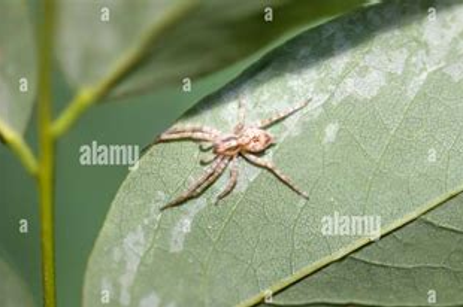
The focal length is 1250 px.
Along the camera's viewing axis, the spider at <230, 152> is 14.4 centimetres out.
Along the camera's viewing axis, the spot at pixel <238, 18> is 14.1 centimetres out.
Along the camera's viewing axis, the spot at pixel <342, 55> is 14.2 centimetres out.
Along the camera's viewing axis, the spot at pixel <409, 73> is 14.2 centimetres out.
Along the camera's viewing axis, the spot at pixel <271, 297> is 14.2 centimetres out.
